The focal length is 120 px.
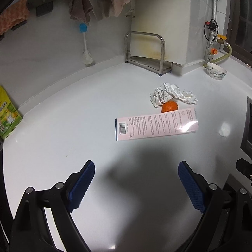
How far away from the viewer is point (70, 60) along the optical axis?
37.7cm

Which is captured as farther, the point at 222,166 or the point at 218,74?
the point at 218,74

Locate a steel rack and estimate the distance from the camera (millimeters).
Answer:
(162,51), 350 millimeters

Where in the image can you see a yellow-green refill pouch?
(3, 114)

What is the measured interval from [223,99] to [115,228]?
51.7cm

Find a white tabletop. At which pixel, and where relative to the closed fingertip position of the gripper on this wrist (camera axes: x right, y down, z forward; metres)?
(63, 124), offset (-0.184, -0.045, 0.165)

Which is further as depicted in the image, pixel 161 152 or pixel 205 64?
pixel 205 64

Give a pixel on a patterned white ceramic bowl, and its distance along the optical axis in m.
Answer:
(216, 71), 0.394 m

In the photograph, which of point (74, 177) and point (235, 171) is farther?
point (235, 171)

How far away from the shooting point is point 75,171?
0.208 metres

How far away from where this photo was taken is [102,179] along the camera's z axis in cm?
19.8

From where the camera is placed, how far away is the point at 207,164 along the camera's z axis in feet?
0.642

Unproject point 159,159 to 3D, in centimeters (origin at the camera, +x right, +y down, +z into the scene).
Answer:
(6.4, 6.4, 21.6)

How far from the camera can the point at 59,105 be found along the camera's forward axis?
34.8cm

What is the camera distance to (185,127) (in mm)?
239

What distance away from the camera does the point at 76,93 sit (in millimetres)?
382

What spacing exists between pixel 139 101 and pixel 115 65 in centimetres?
30.6

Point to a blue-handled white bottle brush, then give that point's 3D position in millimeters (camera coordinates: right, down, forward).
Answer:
(86, 51), at (-163, -291, 386)

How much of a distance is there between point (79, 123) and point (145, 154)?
181mm

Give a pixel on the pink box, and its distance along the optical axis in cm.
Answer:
(156, 125), 25.4 cm

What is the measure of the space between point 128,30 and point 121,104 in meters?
0.402

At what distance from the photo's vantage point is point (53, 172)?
20.6 centimetres

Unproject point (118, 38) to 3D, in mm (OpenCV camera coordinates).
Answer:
(-44, -397, 430)
